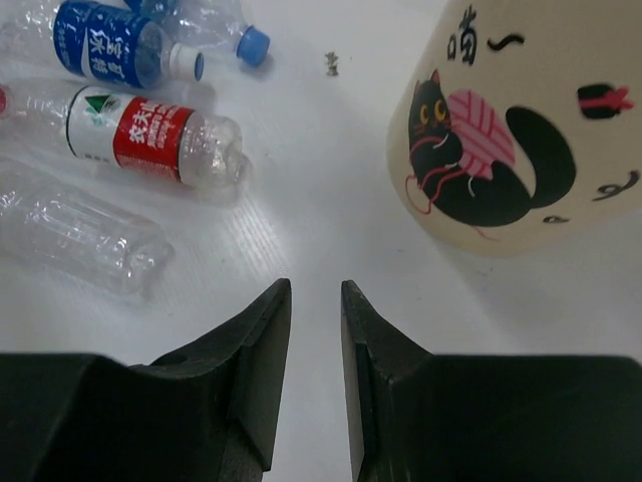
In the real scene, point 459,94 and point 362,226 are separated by 6.1 in, point to point.
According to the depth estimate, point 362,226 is 14.5 in from the camera.
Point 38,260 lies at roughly 13.0 in from the camera.
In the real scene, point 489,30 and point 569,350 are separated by 11.7 in, point to point.
